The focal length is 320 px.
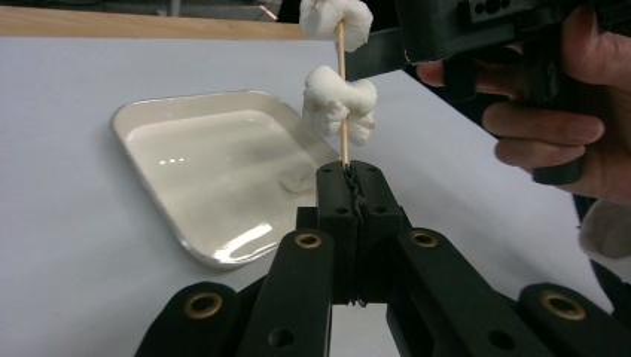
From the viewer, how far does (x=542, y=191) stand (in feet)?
1.40

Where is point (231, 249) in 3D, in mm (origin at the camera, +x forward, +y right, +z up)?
(200, -52, -43)

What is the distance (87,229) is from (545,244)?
0.40 meters

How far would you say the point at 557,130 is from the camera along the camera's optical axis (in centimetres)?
15.8

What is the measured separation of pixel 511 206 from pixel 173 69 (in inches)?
15.42

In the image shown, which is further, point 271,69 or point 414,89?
point 414,89

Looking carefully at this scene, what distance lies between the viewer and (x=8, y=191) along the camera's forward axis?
177 mm

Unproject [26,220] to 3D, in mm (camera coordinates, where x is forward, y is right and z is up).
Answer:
(169, -153, -22)

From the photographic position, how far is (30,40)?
0.885ft

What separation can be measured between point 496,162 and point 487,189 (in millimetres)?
84

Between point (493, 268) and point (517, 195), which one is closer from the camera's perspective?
point (493, 268)

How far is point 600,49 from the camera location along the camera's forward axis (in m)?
0.13

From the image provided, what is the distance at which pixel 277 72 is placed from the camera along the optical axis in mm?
389

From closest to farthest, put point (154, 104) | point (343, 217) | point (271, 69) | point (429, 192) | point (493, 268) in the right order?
point (343, 217) < point (154, 104) < point (493, 268) < point (429, 192) < point (271, 69)

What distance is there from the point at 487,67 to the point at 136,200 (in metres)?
0.22

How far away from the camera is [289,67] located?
40.8 cm

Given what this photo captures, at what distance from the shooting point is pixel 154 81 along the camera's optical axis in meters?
0.29
